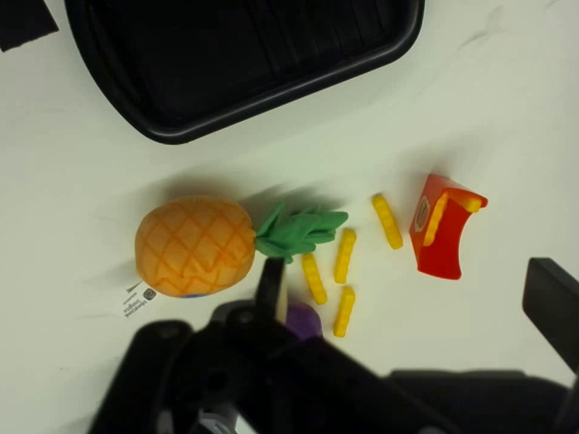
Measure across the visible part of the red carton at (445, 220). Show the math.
Physical size ≈ 7.6 cm
Endpoints: (426, 273), (458, 186)
Size in pixels = √((458 - 426)² + (273 - 186)²) = 93 px
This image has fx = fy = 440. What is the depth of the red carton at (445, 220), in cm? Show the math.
Depth = focal length × physical size / size in pixels = 440 × 7.6 / 93 = 36.0 cm
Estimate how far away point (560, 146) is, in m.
0.394
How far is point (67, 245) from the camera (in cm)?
41.6
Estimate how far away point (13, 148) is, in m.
0.382
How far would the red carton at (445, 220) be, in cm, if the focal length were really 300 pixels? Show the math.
Depth = focal length × physical size / size in pixels = 300 × 7.6 / 93 = 24.5 cm
